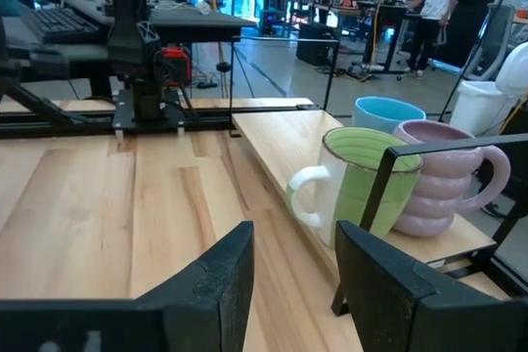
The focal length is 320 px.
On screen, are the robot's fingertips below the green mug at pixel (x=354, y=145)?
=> Yes.
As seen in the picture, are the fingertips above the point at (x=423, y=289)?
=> Yes.
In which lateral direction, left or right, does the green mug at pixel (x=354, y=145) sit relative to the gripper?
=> I'd say right.
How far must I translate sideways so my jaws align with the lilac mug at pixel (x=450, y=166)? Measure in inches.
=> Something like 6.2 in right.
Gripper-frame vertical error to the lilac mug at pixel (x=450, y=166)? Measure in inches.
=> You'd move 1.4 in down.
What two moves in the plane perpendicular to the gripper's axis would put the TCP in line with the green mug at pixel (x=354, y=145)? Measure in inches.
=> It's 2.8 in right and 0.9 in down.
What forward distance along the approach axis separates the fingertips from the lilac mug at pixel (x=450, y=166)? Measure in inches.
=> 7.0 in.
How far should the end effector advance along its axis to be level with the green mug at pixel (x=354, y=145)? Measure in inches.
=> Around 7.9 in to go.
